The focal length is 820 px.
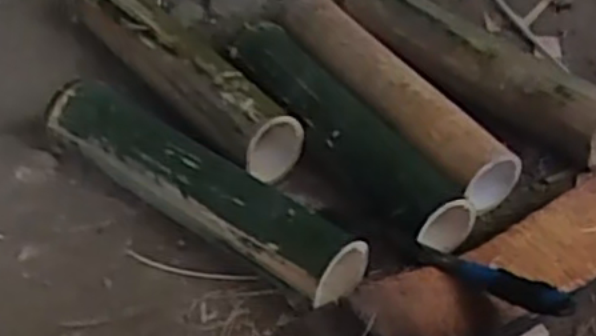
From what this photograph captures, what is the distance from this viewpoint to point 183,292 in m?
0.985

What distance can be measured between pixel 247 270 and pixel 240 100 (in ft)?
0.801

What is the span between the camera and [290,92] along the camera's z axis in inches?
45.92

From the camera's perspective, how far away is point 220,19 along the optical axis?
4.708ft

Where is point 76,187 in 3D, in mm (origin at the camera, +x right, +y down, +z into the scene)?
(-293, 27, 1133)

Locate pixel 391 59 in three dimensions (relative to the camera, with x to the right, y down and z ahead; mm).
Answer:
(136, -157, 1184)

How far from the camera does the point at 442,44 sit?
1221 millimetres

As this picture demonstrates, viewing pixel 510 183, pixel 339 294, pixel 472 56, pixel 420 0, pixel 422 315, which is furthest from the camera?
pixel 420 0

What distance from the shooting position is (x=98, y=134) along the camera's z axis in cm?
107.2

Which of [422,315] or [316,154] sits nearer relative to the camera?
[422,315]

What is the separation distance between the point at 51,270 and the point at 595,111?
724 millimetres

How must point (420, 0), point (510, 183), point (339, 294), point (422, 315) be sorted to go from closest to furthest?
1. point (422, 315)
2. point (339, 294)
3. point (510, 183)
4. point (420, 0)

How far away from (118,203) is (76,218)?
0.055 metres

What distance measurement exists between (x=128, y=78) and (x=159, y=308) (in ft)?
1.415

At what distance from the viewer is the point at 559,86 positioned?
1.124m

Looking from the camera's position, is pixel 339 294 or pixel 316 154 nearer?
pixel 339 294

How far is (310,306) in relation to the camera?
93.9cm

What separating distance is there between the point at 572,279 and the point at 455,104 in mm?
340

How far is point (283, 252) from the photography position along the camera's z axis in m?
0.924

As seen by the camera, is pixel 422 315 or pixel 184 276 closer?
pixel 422 315

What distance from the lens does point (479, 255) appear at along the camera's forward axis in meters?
0.859

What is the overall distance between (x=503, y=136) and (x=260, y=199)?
14.85 inches

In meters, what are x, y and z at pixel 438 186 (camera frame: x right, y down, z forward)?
(0.173, 0.022, 0.998)
